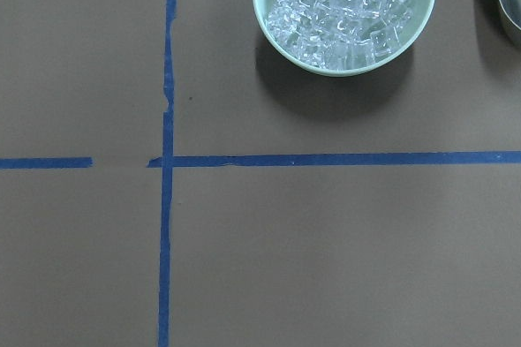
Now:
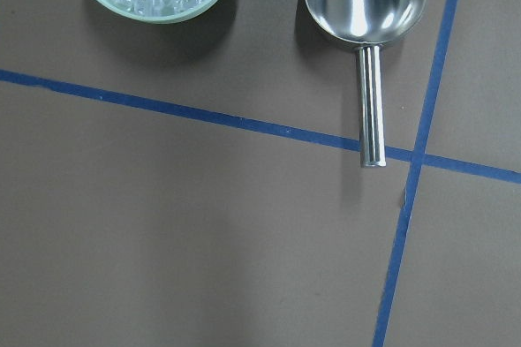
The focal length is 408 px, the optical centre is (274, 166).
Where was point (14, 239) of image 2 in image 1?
[230, 327]
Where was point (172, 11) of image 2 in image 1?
[364, 61]
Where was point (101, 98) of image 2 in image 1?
[292, 163]
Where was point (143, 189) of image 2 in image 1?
[355, 249]
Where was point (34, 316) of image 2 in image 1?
out of view
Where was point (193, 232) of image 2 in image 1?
[419, 286]
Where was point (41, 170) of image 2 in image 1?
[245, 249]
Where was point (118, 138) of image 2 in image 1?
[318, 200]
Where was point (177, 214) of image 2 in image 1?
[398, 269]
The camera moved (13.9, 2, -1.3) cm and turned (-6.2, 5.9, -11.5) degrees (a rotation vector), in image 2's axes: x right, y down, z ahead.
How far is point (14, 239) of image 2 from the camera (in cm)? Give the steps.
Same point in image 1: (230, 327)
Lens distortion: small
With the camera's turn undone = (230, 327) rotated by (6.2, -5.9, 11.5) degrees = (163, 265)
Parallax in x = 163 - 14 = 149 px
Pixels from centre = 163 - 274 = -111 px
Depth = (focal length * move right - pixels from centre * move ahead) / parallax = (408 * 13.9 - (-111) * (-1.3)) / 149 = (5671.2 - 144.3) / 149 = 5526.9 / 149 = 37.1 cm
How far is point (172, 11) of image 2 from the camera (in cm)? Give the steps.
Same point in image 1: (364, 61)
Lens distortion: small
With the camera's turn undone = (364, 61) rotated by (6.2, -5.9, 11.5) degrees = (347, 32)
Parallax in x = 347 - 172 = 175 px
Pixels from centre = 347 - 274 = 73 px
Depth = (focal length * move right - pixels from centre * move ahead) / parallax = (408 * 13.9 - 73 * (-1.3)) / 175 = (5671.2 - (-94.9)) / 175 = 5766.1 / 175 = 32.9 cm
